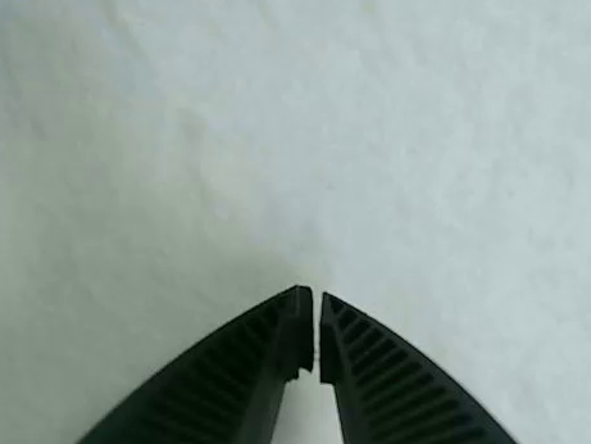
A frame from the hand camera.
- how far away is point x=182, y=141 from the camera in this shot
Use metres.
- 0.146 metres.
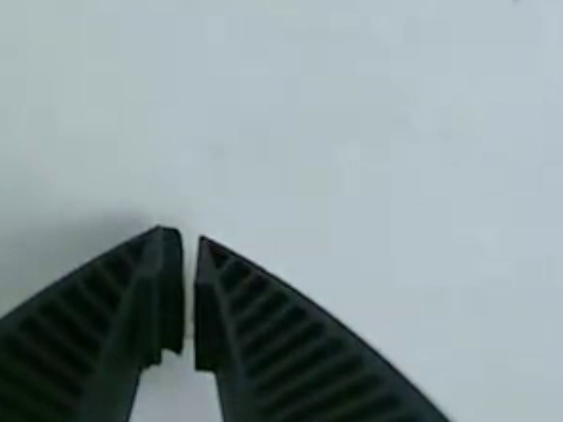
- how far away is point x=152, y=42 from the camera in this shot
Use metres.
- 0.116 metres.
